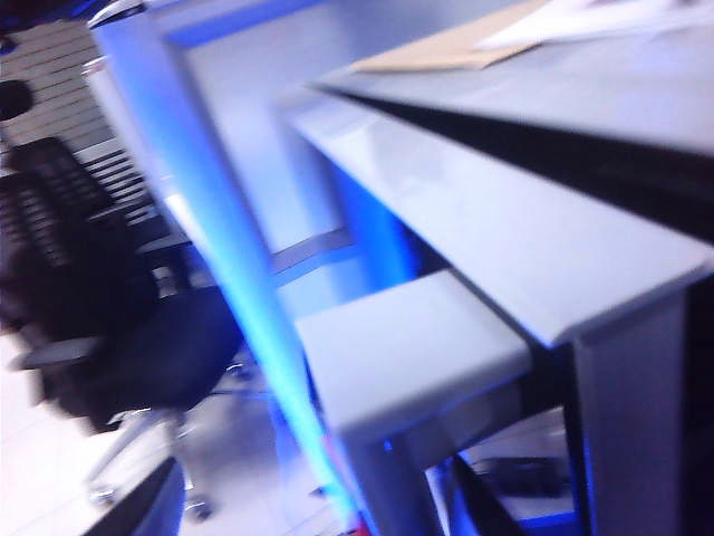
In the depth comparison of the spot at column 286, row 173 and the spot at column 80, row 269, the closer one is the spot at column 286, row 173.
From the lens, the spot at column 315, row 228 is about 2.0 ft away.
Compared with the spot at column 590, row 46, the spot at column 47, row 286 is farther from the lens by 4.2 ft.
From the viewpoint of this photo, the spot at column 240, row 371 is 6.5 ft away.
